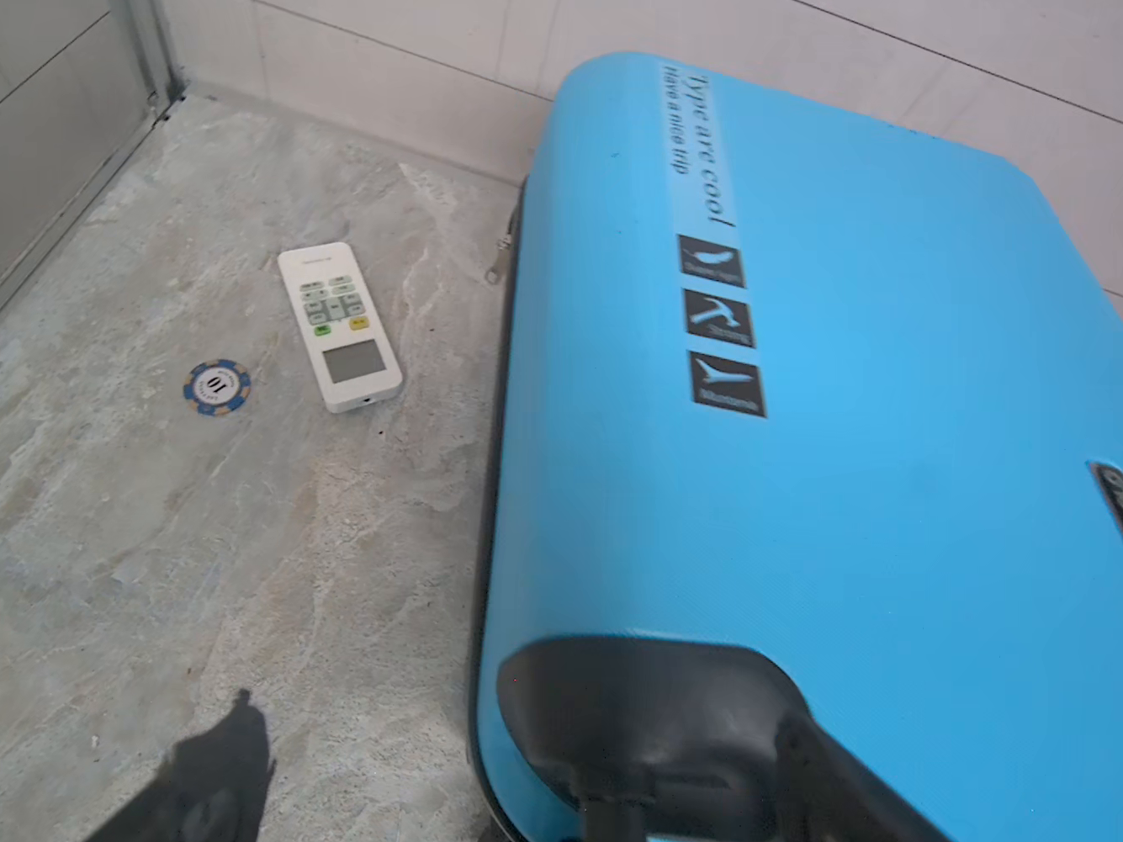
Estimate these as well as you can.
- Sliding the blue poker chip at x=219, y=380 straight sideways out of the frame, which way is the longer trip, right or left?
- right
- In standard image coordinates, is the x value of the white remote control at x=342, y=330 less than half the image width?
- yes
